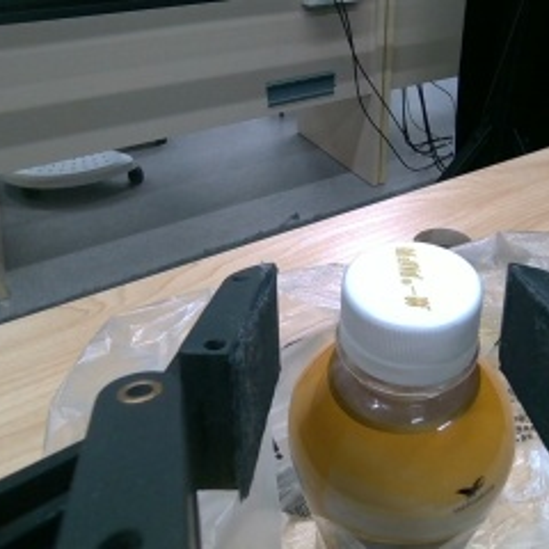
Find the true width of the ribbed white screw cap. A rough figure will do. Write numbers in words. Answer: Twenty-seven millimetres.
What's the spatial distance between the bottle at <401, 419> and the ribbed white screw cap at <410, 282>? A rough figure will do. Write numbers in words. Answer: Thirty millimetres.
